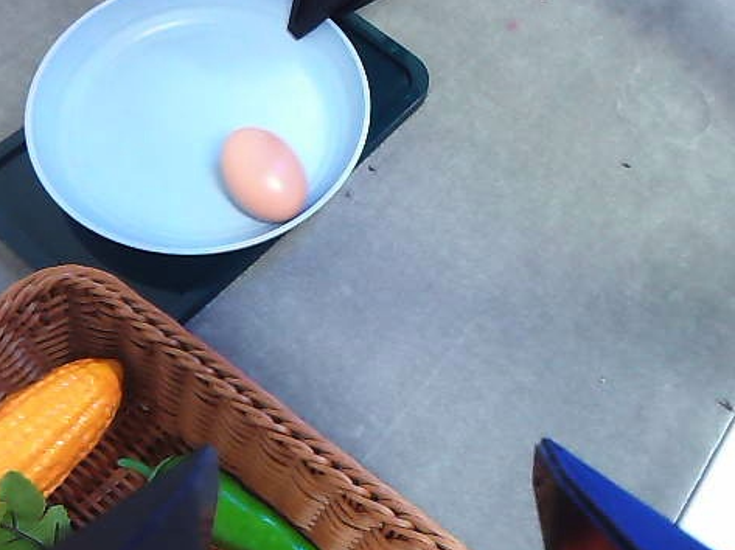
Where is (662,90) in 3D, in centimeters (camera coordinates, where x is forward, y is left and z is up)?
(49.3, -20.6, 12.9)

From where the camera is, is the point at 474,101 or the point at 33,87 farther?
the point at 474,101

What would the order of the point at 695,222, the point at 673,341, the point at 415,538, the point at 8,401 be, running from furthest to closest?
the point at 695,222
the point at 673,341
the point at 8,401
the point at 415,538

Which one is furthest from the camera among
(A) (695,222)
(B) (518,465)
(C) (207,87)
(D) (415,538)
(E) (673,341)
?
(C) (207,87)

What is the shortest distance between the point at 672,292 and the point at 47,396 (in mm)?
346

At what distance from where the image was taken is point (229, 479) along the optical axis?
0.328 meters

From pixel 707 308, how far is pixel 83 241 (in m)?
0.371

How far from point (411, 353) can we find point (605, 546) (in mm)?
306

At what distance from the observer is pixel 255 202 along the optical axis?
1.341 ft

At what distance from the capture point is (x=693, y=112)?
0.485 metres

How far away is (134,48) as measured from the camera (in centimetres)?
47.7

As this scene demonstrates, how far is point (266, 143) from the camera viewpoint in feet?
1.392

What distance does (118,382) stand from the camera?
0.347m

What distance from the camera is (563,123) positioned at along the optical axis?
0.476 m

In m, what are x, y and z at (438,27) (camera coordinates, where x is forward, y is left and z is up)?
(0.511, -0.051, 0.178)

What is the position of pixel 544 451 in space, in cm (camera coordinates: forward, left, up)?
(12.0, -3.0, -3.0)

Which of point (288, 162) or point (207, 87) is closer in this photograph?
point (288, 162)

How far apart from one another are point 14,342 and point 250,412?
12.2 cm

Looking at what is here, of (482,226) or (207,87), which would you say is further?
(207,87)

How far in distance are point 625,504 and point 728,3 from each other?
549mm

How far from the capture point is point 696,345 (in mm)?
407

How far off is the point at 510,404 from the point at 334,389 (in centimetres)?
9.7

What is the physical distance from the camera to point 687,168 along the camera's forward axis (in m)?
0.464
